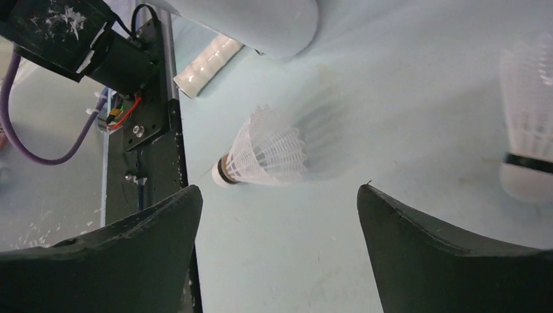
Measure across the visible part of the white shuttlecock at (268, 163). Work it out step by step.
Physical span ~ 5.3 cm
Opposite edges: (235, 139), (293, 181)
Apparent span = sqrt((293 - 235)**2 + (181 - 139)**2) = 72 px
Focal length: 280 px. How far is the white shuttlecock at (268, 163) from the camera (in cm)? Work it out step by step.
Depth = focal length * physical span / apparent span = 280 * 5.3 / 72 = 20.6 cm
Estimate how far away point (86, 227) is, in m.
0.34
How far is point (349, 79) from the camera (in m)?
0.23
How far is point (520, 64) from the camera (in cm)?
17.2
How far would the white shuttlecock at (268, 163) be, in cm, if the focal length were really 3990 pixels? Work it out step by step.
Depth = focal length * physical span / apparent span = 3990 * 5.3 / 72 = 293.7 cm
